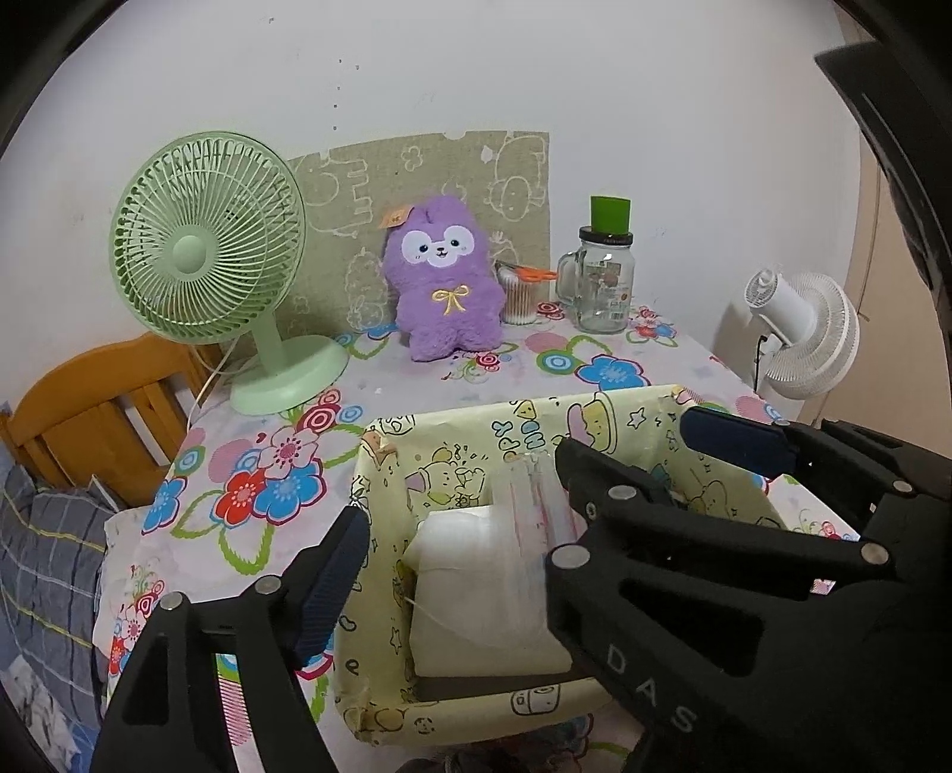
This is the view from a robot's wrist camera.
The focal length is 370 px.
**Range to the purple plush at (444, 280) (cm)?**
40.5 cm.

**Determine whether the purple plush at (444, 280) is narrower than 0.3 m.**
Yes.

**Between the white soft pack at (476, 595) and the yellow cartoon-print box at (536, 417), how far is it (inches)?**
4.0 in.

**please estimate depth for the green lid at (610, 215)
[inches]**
14.9 in.

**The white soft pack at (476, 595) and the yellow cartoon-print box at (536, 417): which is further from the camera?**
The yellow cartoon-print box.

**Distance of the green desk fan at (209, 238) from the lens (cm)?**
21.7 cm.

